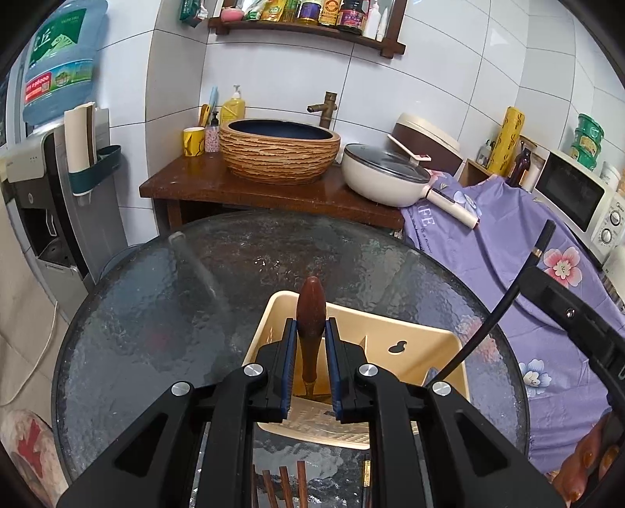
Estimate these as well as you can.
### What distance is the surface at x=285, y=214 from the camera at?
about 21.5 in

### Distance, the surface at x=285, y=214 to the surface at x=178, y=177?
about 15.1 in

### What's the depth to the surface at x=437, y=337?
about 6.3 in

